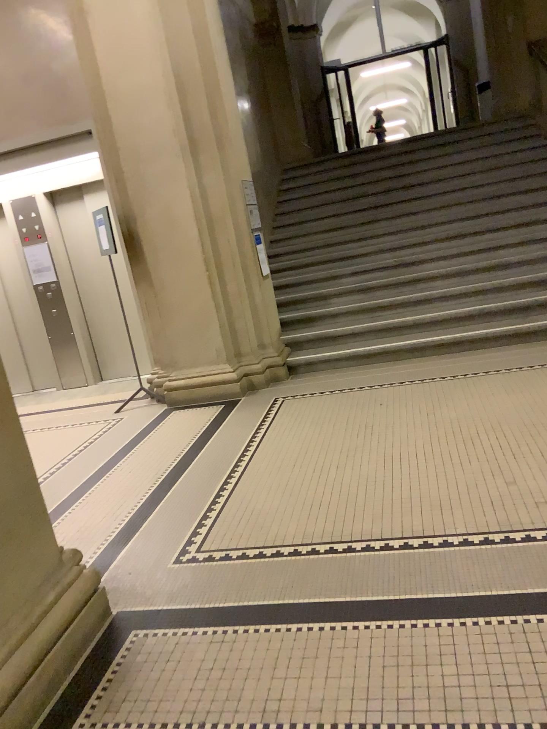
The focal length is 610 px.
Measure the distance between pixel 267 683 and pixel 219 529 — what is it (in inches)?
43.2

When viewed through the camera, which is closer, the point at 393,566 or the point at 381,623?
the point at 381,623

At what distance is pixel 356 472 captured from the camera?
10.9ft

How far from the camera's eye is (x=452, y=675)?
1.80m

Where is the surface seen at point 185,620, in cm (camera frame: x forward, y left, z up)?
(231, 33, -101)

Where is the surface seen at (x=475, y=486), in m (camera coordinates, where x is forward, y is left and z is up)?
(2.89, -0.97, -0.62)

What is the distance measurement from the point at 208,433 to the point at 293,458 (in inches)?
39.5

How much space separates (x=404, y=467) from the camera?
10.7 feet

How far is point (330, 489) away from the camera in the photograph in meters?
3.18

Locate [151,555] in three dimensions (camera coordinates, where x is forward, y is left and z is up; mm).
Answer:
(2838, 567, -930)

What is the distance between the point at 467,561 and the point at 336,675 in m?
0.72

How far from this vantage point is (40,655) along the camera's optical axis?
202cm

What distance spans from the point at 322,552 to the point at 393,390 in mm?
2271

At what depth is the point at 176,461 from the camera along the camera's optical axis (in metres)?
4.04

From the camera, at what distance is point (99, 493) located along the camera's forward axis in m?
3.74

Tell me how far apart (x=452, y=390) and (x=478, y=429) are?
86 cm

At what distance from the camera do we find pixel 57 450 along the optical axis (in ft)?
15.6

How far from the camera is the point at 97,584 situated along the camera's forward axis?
2.44 metres

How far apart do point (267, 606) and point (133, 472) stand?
1894mm
